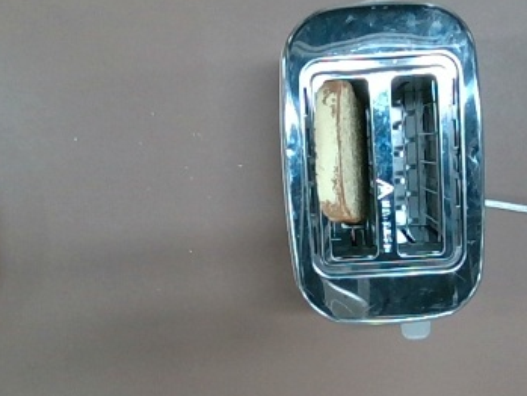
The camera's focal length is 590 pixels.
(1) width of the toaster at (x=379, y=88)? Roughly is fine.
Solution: around 15 centimeters
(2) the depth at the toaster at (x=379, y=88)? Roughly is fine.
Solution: around 45 centimeters
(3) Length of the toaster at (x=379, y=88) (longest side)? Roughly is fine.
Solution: around 25 centimeters
